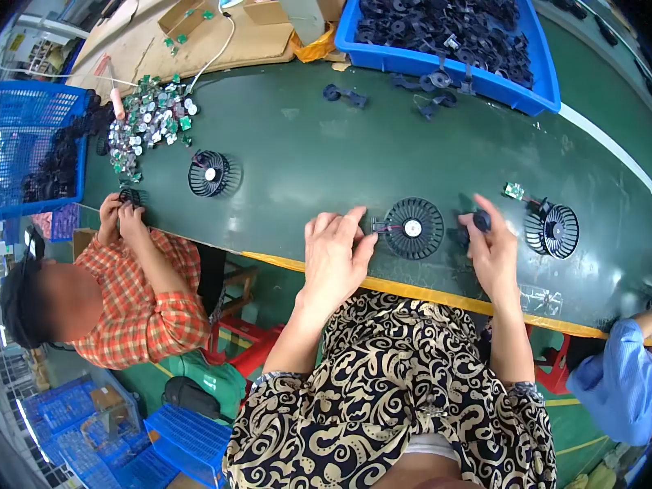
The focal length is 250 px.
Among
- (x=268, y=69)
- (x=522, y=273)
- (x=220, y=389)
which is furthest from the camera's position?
(x=220, y=389)

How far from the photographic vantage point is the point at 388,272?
1.240 ft

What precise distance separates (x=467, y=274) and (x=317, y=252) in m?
0.240

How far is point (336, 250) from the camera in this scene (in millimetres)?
297

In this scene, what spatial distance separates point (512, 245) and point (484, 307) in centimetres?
13.4

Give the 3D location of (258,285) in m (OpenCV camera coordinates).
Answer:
(-0.339, 0.208, 1.230)

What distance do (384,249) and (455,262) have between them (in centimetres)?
11.4

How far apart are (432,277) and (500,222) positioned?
138mm

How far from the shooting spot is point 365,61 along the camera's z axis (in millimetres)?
324

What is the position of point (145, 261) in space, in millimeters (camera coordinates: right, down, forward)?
(-401, 34, 453)

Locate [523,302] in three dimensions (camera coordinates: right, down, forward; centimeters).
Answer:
(33.9, 9.4, 32.1)

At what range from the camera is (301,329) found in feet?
1.044

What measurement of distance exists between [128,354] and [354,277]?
0.505 metres

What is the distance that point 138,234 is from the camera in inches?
17.61

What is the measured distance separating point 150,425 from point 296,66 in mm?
2037

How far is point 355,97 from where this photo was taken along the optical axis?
1.145ft

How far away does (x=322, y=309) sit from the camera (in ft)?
1.007

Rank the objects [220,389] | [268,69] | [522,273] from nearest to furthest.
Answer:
[522,273]
[268,69]
[220,389]

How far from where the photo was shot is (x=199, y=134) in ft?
1.438

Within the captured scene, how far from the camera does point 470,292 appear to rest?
350 millimetres

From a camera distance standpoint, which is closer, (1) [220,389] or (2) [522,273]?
(2) [522,273]

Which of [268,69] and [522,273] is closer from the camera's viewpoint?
[522,273]
